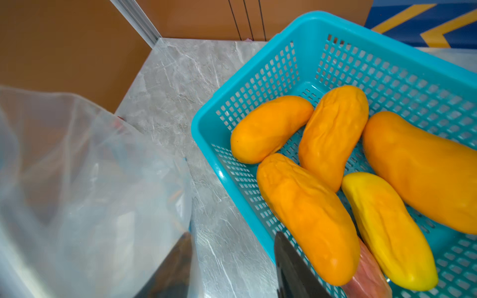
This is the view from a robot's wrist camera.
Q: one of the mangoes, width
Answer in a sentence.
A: One of the mangoes measures 6.2cm across.
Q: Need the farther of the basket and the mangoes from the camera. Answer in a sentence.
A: Of the basket and the mangoes, the one with the larger depth is the basket.
